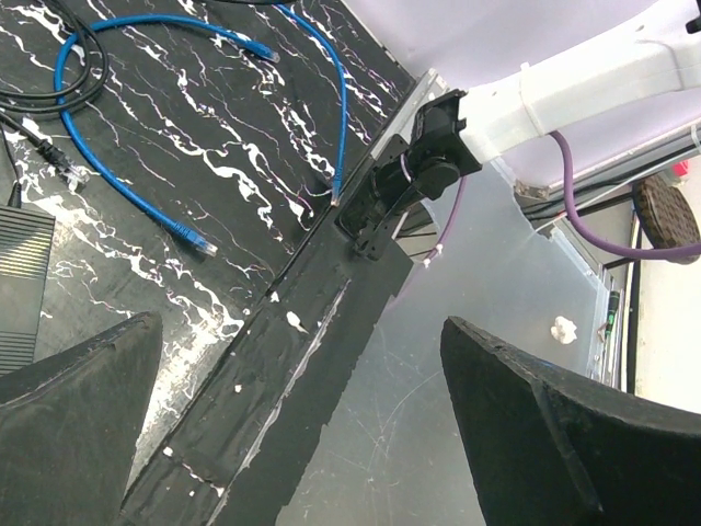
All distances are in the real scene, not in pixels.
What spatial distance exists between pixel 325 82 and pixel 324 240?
0.226 meters

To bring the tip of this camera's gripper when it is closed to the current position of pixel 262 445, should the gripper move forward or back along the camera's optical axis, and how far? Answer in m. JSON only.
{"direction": "forward", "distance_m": 0.254}

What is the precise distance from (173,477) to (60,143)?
0.938ft

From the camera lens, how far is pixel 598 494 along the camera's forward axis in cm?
7.3

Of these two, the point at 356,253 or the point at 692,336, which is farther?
the point at 692,336

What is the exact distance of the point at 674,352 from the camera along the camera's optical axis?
2507mm

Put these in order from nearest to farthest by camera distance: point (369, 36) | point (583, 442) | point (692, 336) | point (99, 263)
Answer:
1. point (583, 442)
2. point (99, 263)
3. point (369, 36)
4. point (692, 336)

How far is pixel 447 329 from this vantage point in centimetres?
14.9

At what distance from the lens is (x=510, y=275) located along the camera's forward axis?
74.5 cm

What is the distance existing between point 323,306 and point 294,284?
0.132 feet

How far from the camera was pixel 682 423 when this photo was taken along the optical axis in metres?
0.070

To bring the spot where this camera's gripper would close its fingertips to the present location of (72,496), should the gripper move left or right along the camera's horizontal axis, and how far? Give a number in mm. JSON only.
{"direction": "left", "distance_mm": 39}

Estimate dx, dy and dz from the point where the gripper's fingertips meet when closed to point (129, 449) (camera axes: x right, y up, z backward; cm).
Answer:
(-4.1, -3.0, 3.1)

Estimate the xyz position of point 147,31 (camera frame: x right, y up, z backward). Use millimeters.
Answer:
(-205, 235, -461)

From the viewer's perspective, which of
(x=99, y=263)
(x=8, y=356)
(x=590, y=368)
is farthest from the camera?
(x=590, y=368)

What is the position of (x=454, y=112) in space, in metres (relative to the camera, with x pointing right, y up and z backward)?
(0.104, 0.153, -0.491)

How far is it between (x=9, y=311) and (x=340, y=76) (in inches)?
19.40

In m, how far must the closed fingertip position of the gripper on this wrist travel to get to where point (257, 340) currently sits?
0.302

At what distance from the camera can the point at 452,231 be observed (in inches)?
26.94

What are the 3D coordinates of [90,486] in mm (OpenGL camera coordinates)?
(-56, -48, -96)

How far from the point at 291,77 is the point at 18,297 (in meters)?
0.404

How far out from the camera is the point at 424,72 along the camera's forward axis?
0.776 metres

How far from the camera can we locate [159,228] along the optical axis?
0.405 meters

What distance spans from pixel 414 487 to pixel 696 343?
100.84 inches

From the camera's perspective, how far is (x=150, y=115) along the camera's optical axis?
0.434 metres

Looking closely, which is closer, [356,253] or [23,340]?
[23,340]

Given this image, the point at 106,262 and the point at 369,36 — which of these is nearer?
the point at 106,262
